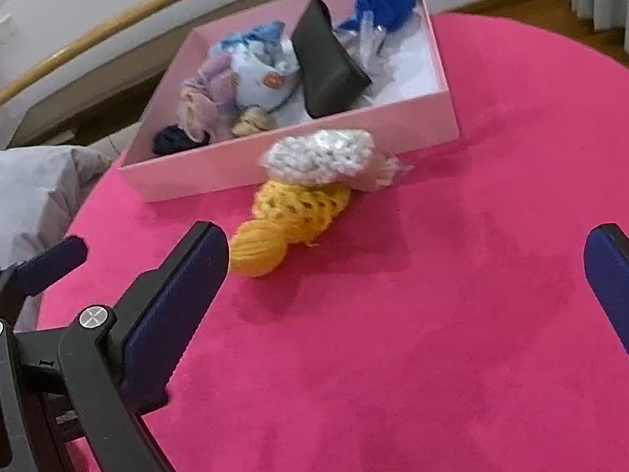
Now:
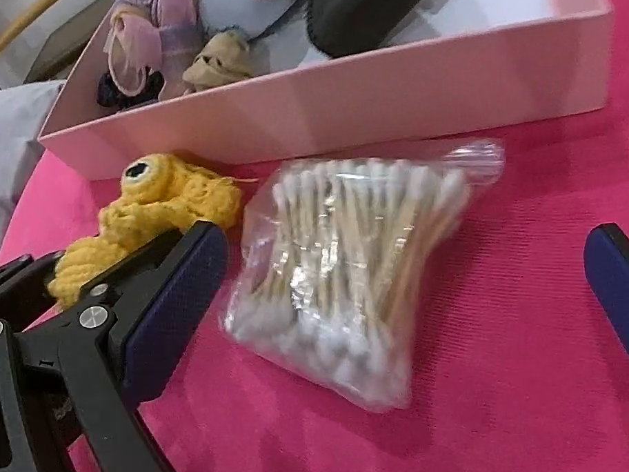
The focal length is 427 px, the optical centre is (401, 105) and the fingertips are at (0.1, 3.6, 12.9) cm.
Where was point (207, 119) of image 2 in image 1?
[240, 157]
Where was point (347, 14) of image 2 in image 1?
[326, 99]
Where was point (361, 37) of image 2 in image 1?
[334, 110]
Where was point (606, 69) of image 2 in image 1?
[454, 119]
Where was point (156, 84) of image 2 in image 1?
[205, 137]
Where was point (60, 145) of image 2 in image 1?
[137, 173]
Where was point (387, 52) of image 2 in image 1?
[345, 115]
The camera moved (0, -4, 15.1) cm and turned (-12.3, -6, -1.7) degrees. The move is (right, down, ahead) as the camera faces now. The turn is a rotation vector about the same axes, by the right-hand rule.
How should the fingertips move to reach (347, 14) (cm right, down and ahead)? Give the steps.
In image 1: (326, 99)
Lens distortion: small
Corrected for the turn = (326, 99) rotated by (12.3, 6, 1.7) degrees = (372, 5)
Disparity in x = 372 - 347 = 25 px
Pixels from centre = 372 - 401 = -29 px
Depth = (focal length * move right - pixels from centre * move ahead) / disparity = (427 * 0 - (-29) * 15.1) / 25 = (0 - (-437.9)) / 25 = 437.9 / 25 = 17.5 cm
Right of the camera = (x - centre x) * depth / focal length = (347 - 401) * 17.5 / 427 = -2.2 cm
Down from the camera = (y - centre y) * depth / focal length = (14 - 105) * 17.5 / 427 = -3.7 cm
From the fingertips = (right, down, depth) - fingertips = (-2.2, -3.7, 17.5) - (0.1, 3.6, 12.9) = (-2.3, -7.3, 4.6) cm
Between the fingers? no
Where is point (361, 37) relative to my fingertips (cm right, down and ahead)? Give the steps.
In image 1: (334, 110)
Lens distortion: small
Corrected for the turn = (334, 110) rotated by (12.3, 6, 1.7) degrees = (380, 16)
Disparity in y = 16 - 37 = -21 px
Pixels from centre = 16 - 105 = -89 px
Depth = (focal length * move down - pixels from centre * move ahead) / disparity = (427 * (-4) - (-89) * 15.1) / (-21) = (-1708 - (-1343.9)) / (-21) = -364.1 / (-21) = 17.3 cm
Right of the camera = (x - centre x) * depth / focal length = (361 - 401) * 17.3 / 427 = -1.6 cm
Down from the camera = (y - centre y) * depth / focal length = (37 - 105) * 17.3 / 427 = -2.8 cm
From the fingertips = (right, down, depth) - fingertips = (-1.6, -2.8, 17.3) - (0.1, 3.6, 12.9) = (-1.7, -6.4, 4.4) cm
Between the fingers? no
